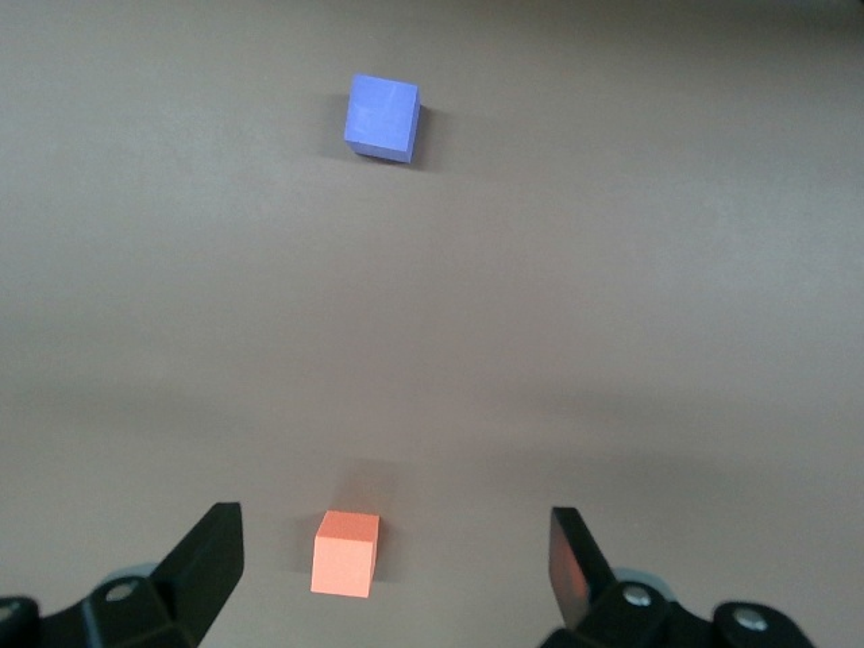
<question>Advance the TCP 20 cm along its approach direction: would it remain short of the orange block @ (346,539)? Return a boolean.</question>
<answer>True</answer>
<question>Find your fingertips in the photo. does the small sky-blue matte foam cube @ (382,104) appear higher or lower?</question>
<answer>Higher.</answer>
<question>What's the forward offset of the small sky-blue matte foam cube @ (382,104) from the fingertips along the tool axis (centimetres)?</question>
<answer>33.7 cm.</answer>
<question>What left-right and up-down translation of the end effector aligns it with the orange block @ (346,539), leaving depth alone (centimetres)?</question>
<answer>Left by 7.8 cm, down by 20.4 cm.</answer>
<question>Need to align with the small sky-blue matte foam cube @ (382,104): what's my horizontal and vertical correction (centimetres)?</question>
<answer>Left by 3.4 cm, up by 22.3 cm.</answer>
